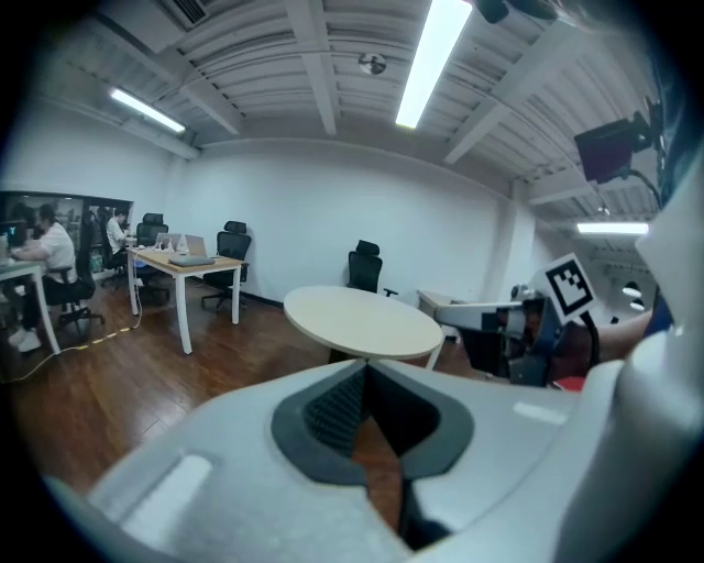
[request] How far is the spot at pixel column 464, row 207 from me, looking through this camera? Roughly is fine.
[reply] 6 feet.
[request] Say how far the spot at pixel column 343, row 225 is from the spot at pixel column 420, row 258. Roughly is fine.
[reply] 4 feet.
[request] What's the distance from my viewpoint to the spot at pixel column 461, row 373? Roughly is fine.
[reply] 5 feet.
